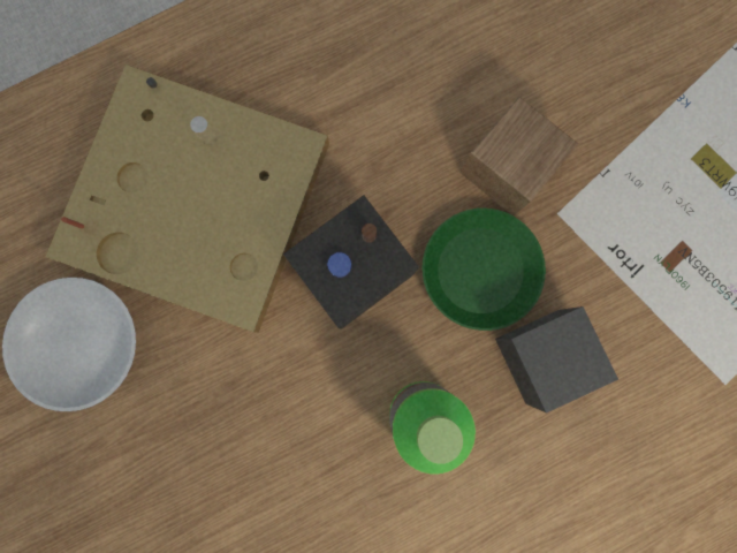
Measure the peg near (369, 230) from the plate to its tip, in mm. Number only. 21
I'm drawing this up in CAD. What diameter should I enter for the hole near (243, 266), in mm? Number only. 24
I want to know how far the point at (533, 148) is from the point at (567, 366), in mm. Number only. 177
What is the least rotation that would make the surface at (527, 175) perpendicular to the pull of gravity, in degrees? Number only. 0
